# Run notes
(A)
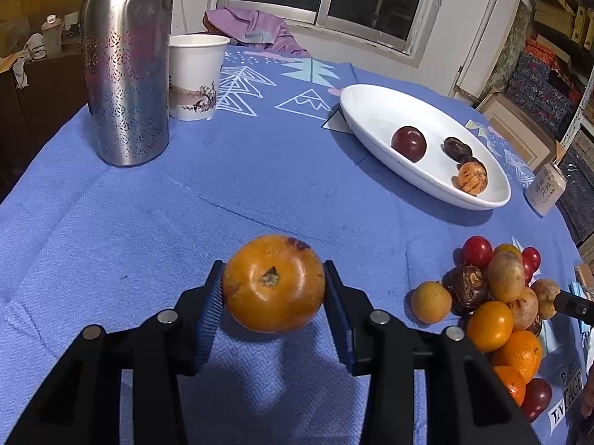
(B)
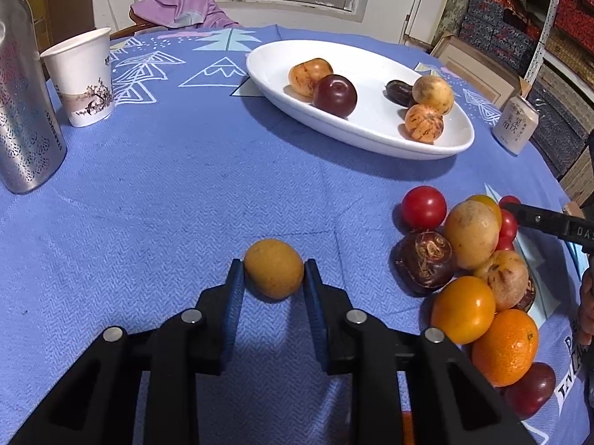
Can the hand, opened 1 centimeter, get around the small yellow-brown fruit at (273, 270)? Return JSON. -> {"value": false}
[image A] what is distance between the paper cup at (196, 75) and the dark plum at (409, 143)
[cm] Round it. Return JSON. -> {"value_cm": 22}
